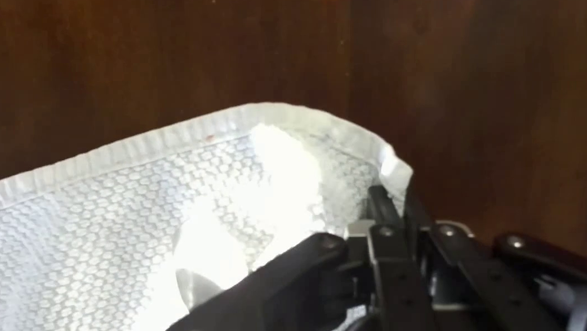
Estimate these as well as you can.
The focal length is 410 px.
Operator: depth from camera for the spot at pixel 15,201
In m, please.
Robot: I'd estimate 0.191 m.
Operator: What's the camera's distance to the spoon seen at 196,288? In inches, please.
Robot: Looks like 7.3 in.
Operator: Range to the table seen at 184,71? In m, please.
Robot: It's roughly 0.180 m from the lens.
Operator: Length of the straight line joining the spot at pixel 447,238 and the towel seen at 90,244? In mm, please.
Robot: They're about 153 mm apart.
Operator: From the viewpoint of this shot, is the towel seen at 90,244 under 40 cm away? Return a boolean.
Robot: True
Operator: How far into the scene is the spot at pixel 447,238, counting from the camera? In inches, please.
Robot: About 4.8 in from the camera.
